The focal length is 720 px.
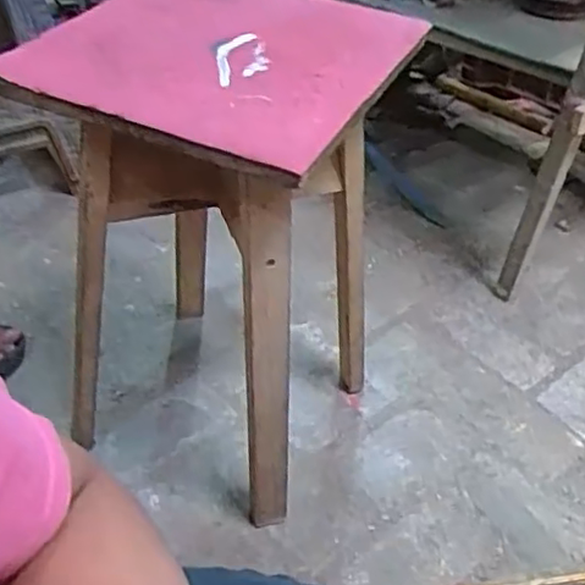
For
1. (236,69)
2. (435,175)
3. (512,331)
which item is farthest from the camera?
(435,175)

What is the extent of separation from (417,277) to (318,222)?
0.191m

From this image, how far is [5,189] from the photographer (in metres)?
1.279

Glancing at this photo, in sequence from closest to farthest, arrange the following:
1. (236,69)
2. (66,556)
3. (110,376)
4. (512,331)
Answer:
1. (66,556)
2. (236,69)
3. (110,376)
4. (512,331)

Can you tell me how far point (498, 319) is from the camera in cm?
113.3

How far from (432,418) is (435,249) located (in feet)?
1.208

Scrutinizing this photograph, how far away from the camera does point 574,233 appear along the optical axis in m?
1.334

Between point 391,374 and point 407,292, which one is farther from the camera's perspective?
point 407,292

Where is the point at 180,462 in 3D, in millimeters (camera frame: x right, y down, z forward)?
(-138, 209, 883)

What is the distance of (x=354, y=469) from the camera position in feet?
2.916

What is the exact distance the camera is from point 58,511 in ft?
1.136

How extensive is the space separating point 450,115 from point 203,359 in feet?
3.414

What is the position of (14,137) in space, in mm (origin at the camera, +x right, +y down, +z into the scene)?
(-444, -247, 1158)

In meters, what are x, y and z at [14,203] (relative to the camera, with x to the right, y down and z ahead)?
(-0.481, -0.154, 1.252)

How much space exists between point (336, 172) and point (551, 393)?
51.9cm

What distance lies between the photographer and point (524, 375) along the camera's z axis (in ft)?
3.464

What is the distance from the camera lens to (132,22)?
0.646m

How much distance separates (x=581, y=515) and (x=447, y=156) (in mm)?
875

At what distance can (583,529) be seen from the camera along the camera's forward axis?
2.849 ft

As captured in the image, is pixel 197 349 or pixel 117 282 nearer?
pixel 197 349

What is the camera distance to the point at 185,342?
3.390 feet

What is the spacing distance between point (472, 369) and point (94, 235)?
602mm
